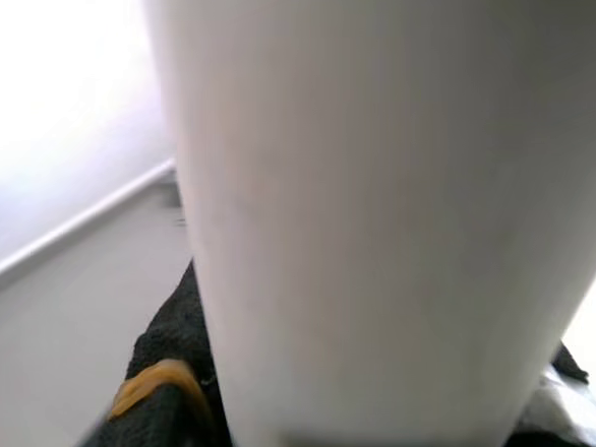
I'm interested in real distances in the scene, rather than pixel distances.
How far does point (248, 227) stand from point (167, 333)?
0.03 meters

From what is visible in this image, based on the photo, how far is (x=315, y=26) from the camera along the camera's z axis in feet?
0.12

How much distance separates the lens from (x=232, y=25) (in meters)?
0.04

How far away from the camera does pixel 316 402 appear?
0.06 metres

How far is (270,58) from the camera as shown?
0.04 meters

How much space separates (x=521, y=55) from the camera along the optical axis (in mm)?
37

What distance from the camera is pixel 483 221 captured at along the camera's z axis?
0.04m

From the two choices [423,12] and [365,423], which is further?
[365,423]

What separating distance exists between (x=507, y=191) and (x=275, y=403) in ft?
0.13

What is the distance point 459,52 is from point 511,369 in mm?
39

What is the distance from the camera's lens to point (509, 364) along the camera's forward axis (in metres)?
0.05

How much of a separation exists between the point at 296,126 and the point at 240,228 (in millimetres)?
14

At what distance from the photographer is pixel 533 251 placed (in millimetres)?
44

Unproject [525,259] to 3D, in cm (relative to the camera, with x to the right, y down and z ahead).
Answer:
(2.4, 0.4, 4.4)

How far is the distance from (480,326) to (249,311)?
0.03 meters

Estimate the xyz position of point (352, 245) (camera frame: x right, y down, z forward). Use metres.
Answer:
(0.006, 0.002, 0.045)

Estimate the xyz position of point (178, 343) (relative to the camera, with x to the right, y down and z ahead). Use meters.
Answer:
(-0.019, 0.019, 0.065)

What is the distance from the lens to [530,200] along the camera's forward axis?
4.1cm

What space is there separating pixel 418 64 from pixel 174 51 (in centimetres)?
2.6
